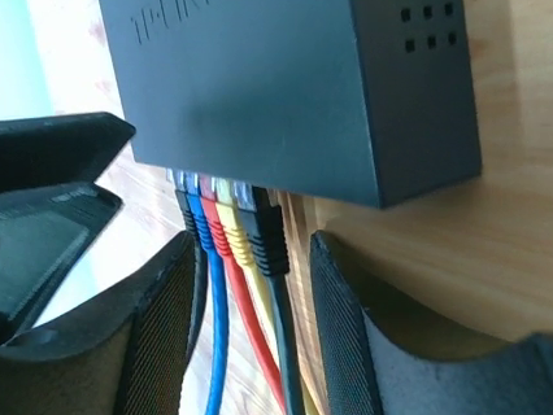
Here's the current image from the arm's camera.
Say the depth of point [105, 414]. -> Close to 59 mm.
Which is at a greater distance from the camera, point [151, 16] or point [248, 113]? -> I think point [151, 16].
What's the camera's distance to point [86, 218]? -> Close to 138 mm.
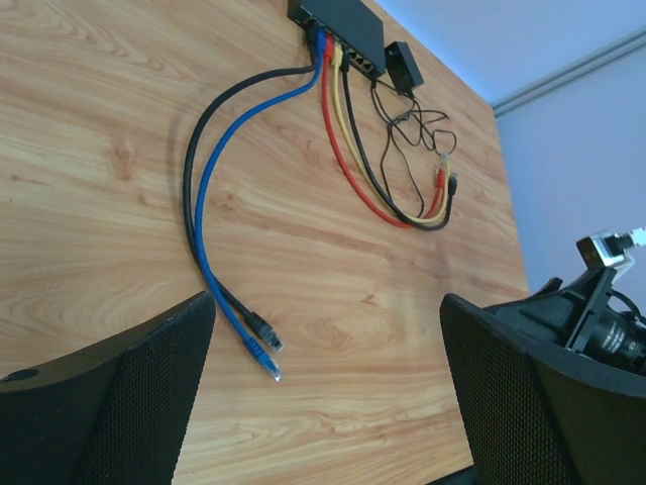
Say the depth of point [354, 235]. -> Close to 448 mm.
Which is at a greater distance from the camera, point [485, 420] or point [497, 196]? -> I think point [497, 196].
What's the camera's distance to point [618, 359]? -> Close to 391 mm.
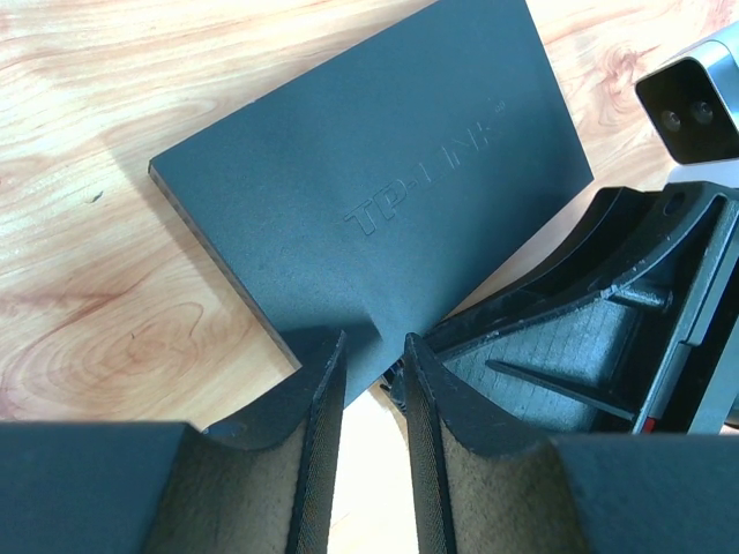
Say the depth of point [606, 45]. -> Close to 244 mm.
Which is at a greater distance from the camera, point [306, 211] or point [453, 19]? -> I think point [453, 19].
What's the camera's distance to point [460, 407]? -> Close to 84 mm.
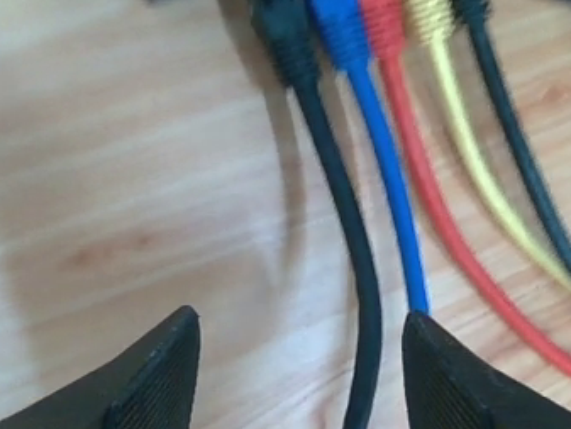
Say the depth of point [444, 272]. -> Close to 211 mm.
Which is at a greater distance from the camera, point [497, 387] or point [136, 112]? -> I think point [136, 112].
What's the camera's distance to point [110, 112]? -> Close to 175 mm.
